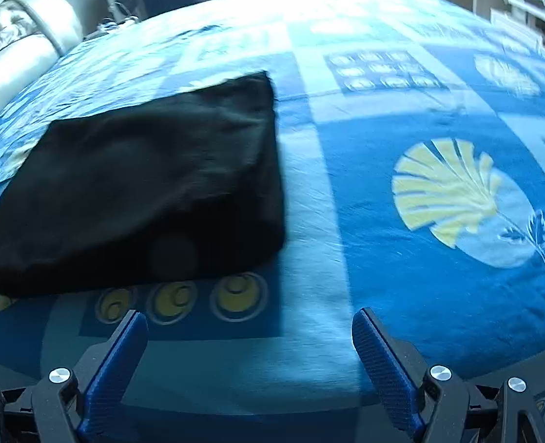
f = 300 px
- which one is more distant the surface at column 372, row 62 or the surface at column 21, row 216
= surface at column 372, row 62
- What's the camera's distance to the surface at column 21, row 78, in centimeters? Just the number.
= 90
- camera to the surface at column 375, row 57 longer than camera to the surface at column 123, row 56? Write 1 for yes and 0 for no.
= 0
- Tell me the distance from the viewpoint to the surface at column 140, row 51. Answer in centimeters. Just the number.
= 67
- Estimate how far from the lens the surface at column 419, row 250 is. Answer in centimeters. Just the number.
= 18
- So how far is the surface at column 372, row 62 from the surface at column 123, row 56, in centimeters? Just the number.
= 71
